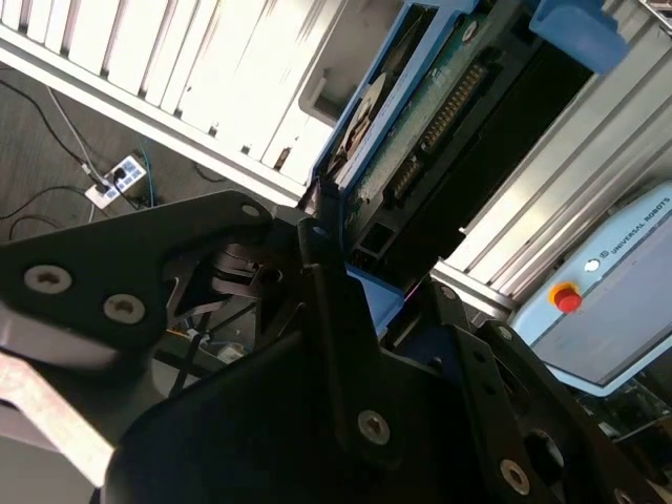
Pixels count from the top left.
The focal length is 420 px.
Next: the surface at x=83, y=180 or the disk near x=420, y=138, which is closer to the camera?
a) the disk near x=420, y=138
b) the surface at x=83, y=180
a
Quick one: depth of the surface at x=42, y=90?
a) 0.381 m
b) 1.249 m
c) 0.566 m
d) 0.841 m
b
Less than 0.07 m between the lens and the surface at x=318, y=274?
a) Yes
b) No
b
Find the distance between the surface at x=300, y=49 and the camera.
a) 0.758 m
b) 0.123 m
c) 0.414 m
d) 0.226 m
c
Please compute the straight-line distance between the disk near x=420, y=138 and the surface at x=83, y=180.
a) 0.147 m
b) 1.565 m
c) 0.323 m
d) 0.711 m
b
